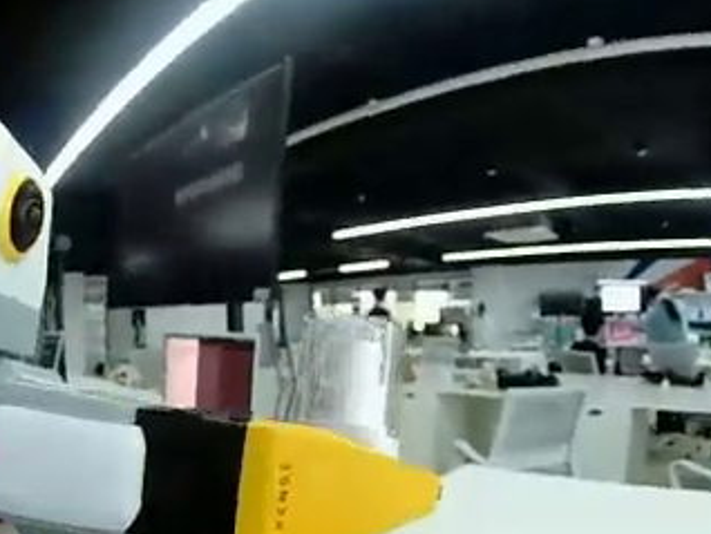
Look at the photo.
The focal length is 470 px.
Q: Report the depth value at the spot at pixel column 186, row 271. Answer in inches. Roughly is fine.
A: 30 in.
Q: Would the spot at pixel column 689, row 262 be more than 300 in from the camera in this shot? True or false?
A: False.
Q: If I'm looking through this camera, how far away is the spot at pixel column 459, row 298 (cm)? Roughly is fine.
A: 578 cm.
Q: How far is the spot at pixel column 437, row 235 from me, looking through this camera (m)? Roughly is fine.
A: 5.78 m.
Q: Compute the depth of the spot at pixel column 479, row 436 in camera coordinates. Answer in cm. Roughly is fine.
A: 254 cm.
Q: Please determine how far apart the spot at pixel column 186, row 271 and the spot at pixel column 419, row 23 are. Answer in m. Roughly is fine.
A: 2.45 m.
